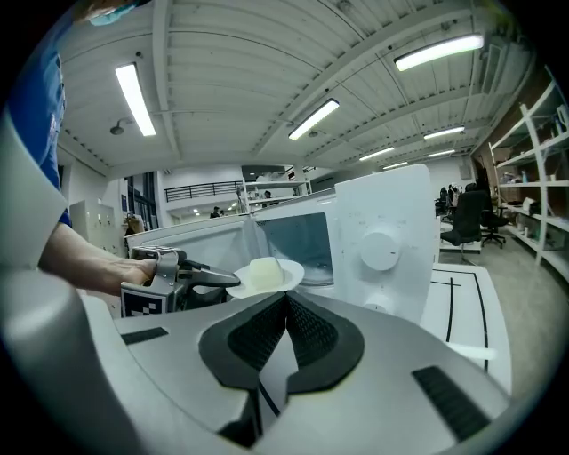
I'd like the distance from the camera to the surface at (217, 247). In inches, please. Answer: about 14 in
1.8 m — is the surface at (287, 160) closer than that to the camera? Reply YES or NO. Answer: NO
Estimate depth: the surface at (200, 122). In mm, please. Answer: about 1773 mm
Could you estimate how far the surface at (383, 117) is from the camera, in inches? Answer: about 85 in
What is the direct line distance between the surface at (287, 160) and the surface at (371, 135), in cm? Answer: about 260 cm
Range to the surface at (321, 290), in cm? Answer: about 28 cm
